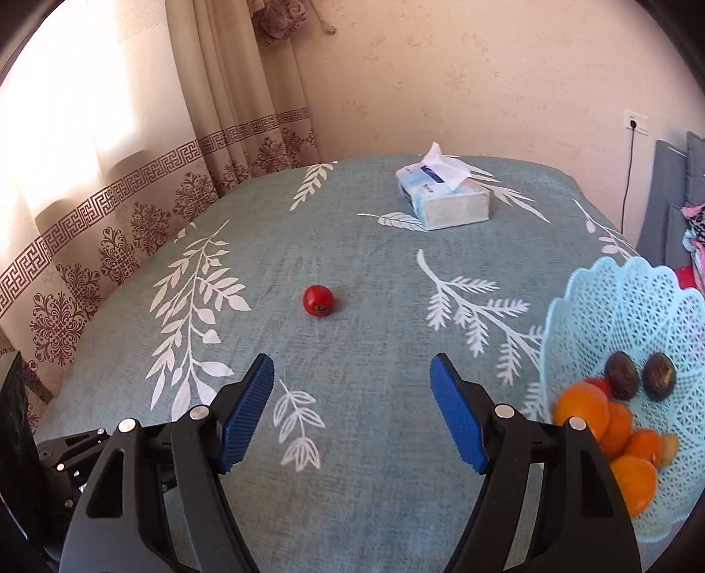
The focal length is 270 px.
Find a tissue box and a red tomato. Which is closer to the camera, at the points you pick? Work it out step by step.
Tissue box: pixel (445, 199), depth ~ 29.3 cm
Red tomato: pixel (318, 300), depth ~ 23.9 cm
Comparison: 23.9 < 29.3
Answer: red tomato
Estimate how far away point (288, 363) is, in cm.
21.6
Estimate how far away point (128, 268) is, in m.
0.394
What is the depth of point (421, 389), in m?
0.176
